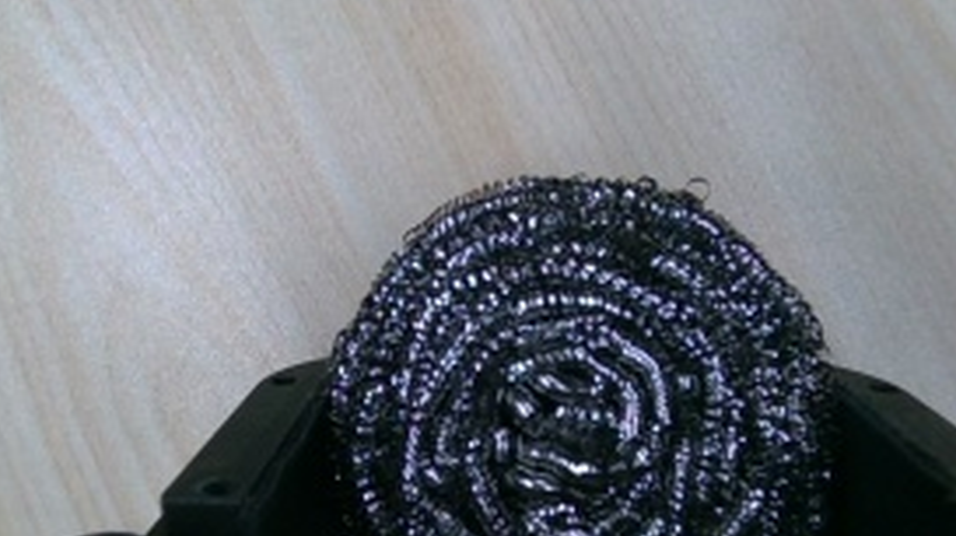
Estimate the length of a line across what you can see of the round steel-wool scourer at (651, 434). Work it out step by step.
Actual span ≈ 4.8 cm
Edge pixels: (334, 434), (824, 434)
Span in pixels = 824 − 334 = 490 px
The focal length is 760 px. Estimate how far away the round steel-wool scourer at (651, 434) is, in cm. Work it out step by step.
Depth = focal length × actual span / span in pixels = 760 × 4.8 / 490 = 7.4 cm
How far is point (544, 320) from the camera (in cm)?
7.0
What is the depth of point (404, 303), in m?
0.074
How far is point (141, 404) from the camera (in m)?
0.119
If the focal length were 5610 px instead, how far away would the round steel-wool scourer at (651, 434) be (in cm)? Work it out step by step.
Depth = focal length × actual span / span in pixels = 5610 × 4.8 / 490 = 55.0 cm
